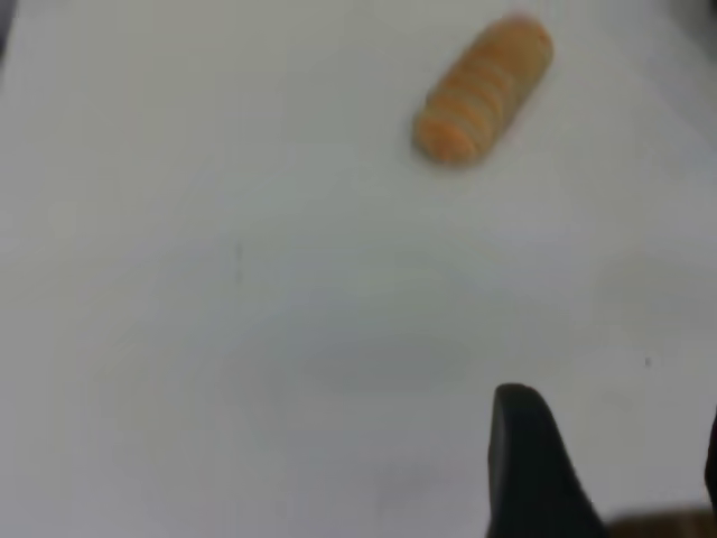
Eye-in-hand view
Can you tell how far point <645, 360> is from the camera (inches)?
18.2 in.

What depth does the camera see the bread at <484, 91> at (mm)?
522 mm.

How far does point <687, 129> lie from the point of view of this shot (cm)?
55.2 cm.

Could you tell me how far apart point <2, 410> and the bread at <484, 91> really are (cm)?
41.0 cm.

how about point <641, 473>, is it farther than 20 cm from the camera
Yes.

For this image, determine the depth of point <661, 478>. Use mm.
427 mm.

